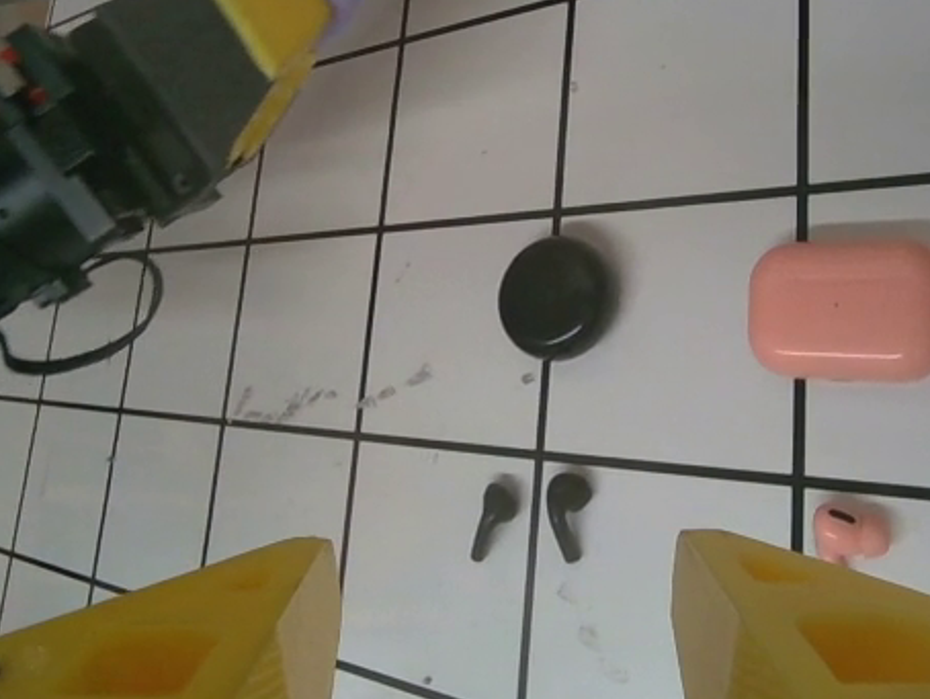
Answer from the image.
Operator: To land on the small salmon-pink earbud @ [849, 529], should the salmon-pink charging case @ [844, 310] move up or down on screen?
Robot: Down.
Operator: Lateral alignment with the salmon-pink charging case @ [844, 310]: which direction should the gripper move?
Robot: Right.
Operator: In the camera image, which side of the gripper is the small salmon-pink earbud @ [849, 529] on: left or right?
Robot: Right.
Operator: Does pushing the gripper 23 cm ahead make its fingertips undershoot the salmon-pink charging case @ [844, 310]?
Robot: No.
